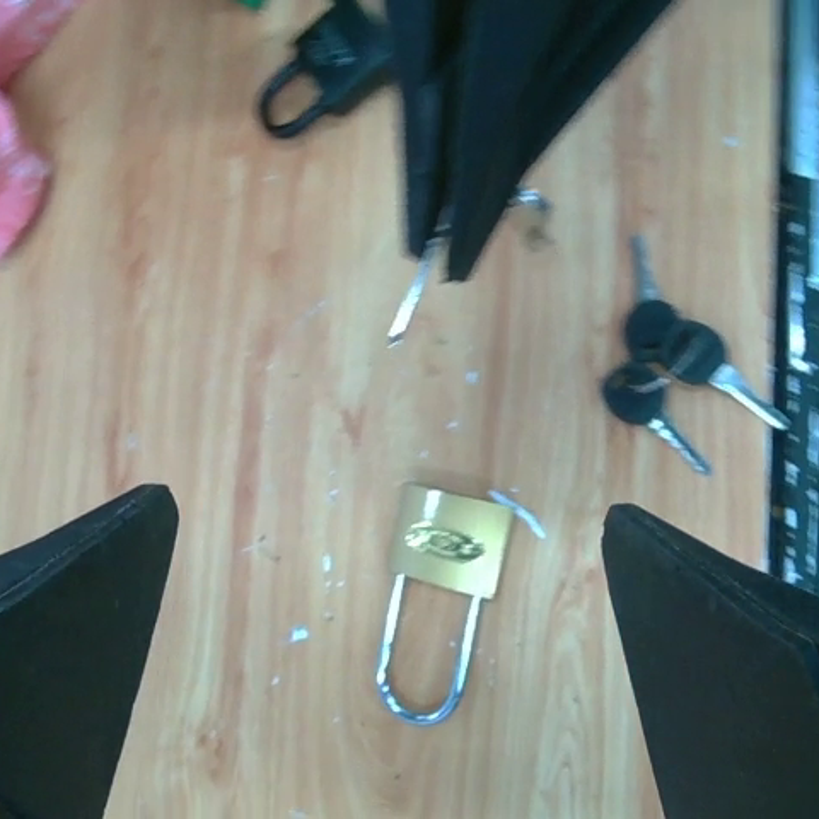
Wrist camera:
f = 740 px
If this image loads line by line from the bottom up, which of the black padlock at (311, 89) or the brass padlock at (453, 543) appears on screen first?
The brass padlock
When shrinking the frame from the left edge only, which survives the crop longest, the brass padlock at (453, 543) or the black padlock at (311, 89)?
The brass padlock
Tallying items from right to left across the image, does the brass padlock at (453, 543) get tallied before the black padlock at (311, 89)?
Yes
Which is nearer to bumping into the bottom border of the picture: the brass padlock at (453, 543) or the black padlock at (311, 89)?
The brass padlock
